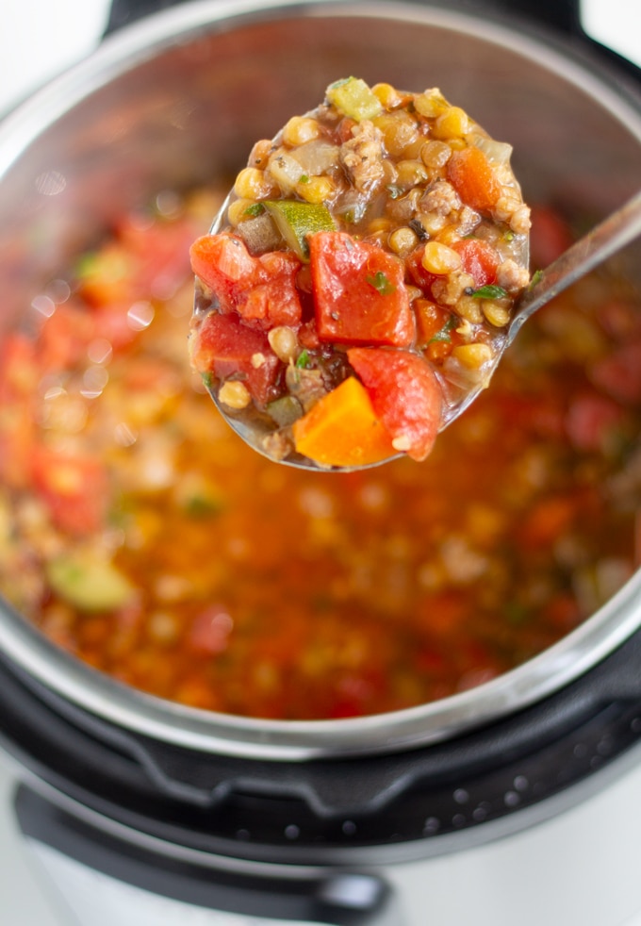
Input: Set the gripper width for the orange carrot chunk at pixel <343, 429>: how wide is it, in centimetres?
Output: approximately 1.8 centimeters
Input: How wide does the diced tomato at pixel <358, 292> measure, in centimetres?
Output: approximately 2.1 centimeters
